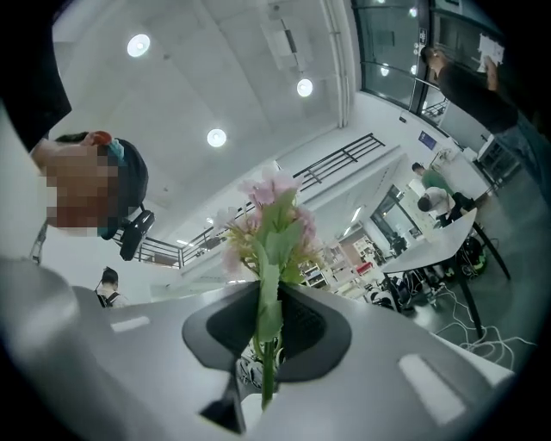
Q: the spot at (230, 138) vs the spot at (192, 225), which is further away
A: The spot at (192, 225)
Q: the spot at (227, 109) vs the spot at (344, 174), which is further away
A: The spot at (227, 109)
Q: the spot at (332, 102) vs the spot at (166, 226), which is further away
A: The spot at (166, 226)
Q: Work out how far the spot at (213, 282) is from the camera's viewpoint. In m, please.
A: 4.49 metres
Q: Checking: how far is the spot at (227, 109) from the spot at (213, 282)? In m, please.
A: 6.07 metres
